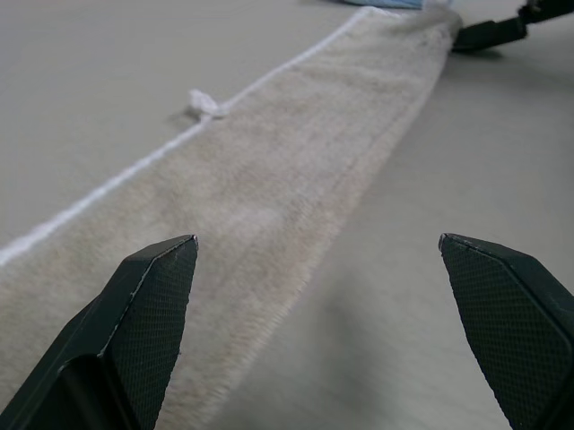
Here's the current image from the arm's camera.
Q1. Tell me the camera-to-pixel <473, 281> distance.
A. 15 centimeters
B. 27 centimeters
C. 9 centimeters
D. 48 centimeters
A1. C

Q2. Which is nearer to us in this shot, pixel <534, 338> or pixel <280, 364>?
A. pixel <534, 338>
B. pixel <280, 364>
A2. A

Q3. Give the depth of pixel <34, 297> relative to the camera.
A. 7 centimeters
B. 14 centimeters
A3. B

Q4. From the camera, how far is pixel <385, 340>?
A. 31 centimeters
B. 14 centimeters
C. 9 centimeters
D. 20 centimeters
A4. B

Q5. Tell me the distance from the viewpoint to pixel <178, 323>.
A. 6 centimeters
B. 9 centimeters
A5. B

